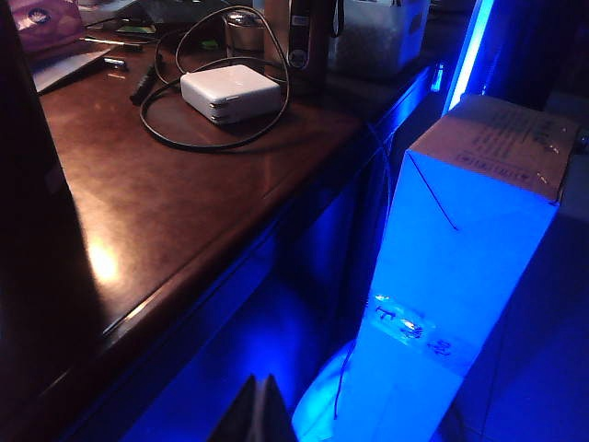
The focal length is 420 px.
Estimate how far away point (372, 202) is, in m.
0.819
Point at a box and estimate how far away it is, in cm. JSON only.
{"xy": [477, 193], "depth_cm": 31.4}
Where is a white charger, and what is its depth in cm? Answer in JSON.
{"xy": [232, 94], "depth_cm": 40.1}
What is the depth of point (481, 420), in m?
1.066
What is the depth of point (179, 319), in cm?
23.7
